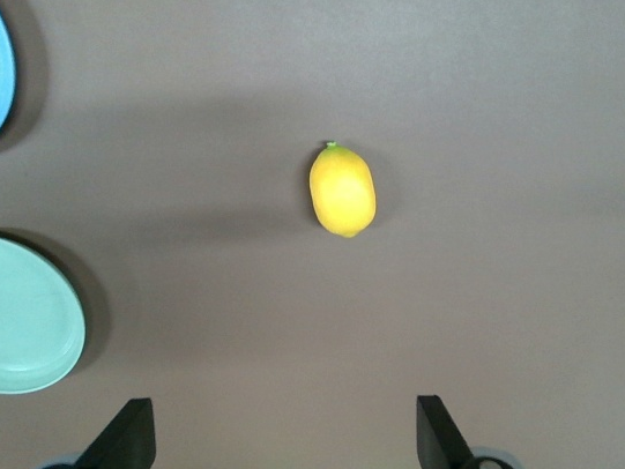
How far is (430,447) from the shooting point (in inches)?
5.14

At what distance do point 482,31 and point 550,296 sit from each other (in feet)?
0.983

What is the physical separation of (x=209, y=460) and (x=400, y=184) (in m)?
0.435

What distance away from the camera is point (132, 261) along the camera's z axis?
48.6 cm

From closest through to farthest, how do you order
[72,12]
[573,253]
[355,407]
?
1. [72,12]
2. [573,253]
3. [355,407]

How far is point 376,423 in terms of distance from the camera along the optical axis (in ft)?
1.864

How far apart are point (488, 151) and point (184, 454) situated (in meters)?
0.525

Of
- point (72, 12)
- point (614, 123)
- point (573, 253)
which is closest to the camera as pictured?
point (72, 12)

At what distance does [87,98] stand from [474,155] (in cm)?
38.3

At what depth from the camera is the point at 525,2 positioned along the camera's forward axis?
15.90 inches

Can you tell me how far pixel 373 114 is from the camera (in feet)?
1.432

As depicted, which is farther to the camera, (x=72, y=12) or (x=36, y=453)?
(x=36, y=453)

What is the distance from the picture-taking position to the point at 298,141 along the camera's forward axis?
0.444 metres

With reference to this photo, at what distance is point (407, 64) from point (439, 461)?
0.378m

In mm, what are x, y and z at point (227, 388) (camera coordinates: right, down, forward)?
(-105, 189, 546)

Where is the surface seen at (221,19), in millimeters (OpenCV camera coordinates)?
(-83, -195, 405)

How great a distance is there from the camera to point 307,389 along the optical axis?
54.8 centimetres

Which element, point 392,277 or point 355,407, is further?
point 355,407

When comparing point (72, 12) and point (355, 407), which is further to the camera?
point (355, 407)

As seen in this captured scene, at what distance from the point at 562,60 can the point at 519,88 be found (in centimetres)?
4.5

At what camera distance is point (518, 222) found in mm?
476

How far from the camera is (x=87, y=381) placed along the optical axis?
540mm

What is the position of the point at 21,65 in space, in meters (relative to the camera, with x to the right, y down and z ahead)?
(-0.271, -0.158, 0.416)
